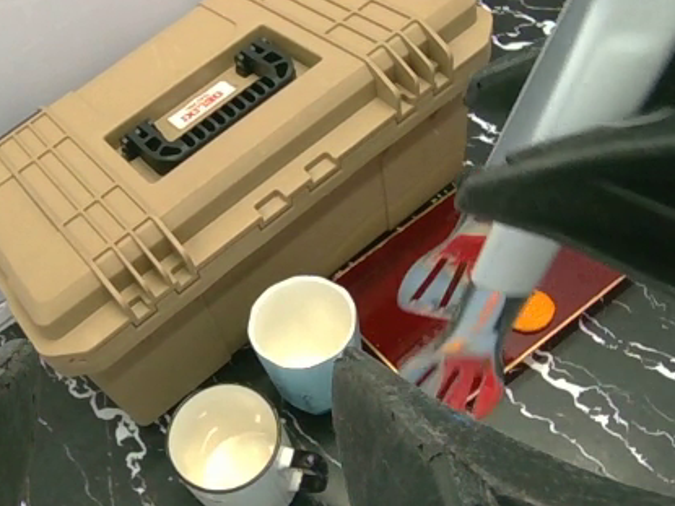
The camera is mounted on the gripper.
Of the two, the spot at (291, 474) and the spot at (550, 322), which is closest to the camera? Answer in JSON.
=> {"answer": "spot at (291, 474)"}
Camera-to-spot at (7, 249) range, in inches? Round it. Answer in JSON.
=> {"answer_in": 19}
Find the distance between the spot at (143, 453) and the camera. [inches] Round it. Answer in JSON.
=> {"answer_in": 24}
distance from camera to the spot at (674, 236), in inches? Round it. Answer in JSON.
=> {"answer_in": 8}
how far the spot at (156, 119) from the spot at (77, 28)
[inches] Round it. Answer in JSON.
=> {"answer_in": 6}
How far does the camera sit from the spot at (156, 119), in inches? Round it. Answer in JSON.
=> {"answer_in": 23}
